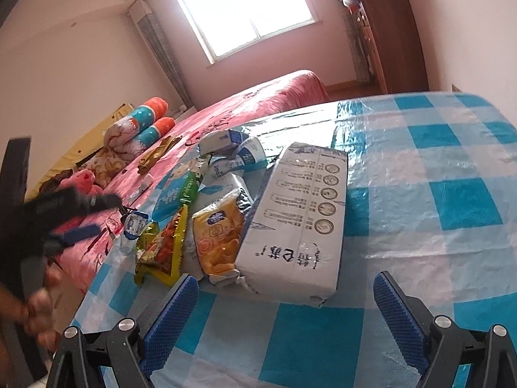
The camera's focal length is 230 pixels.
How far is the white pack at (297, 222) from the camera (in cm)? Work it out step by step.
Real span ≈ 5.6 cm
Edge pixels: (248, 216), (343, 229)
Apparent span = √((343 − 248)² + (229 − 216)²) = 96 px
Depth = focal length × real span / apparent span = 230 × 5.6 / 96 = 13.4 cm
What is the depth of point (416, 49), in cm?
99.8
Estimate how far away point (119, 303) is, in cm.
19.9
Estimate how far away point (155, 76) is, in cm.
235.3
